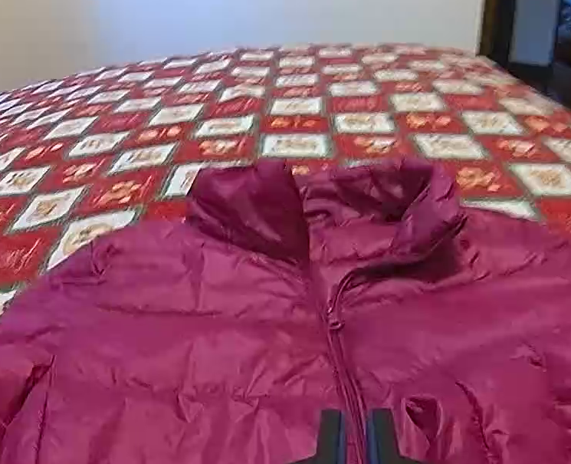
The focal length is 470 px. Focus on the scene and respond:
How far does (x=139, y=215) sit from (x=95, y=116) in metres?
0.450

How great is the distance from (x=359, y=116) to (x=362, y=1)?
162.1 centimetres

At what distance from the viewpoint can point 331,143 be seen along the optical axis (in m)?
0.584

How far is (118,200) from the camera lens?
1.587 feet

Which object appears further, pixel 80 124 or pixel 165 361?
pixel 80 124

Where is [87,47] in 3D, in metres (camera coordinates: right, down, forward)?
(-0.943, -0.888, 1.981)

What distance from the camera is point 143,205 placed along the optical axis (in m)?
0.464

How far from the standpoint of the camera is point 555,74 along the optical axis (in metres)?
3.622

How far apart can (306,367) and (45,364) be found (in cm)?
14.9

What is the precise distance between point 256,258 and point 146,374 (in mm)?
124

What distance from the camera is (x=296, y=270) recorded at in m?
0.330

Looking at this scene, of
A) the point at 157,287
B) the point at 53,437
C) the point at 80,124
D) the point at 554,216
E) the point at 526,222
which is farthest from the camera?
the point at 80,124

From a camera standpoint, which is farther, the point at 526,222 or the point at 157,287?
the point at 526,222

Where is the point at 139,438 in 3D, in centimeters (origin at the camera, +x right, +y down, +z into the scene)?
(-7.1, 9.4, 20.0)

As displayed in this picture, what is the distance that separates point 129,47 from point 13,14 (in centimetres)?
64.8

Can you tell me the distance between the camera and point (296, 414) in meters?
0.227

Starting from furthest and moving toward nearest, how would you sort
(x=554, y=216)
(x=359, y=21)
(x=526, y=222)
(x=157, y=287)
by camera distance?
(x=359, y=21), (x=554, y=216), (x=526, y=222), (x=157, y=287)

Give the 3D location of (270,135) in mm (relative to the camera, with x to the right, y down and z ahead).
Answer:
(-22, -128, 620)

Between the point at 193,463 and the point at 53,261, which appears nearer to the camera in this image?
the point at 193,463

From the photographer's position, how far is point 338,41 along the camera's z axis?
6.883ft

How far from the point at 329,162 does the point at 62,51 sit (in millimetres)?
1998

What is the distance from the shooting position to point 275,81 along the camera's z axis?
90.6 cm

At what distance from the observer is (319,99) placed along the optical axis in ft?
2.534
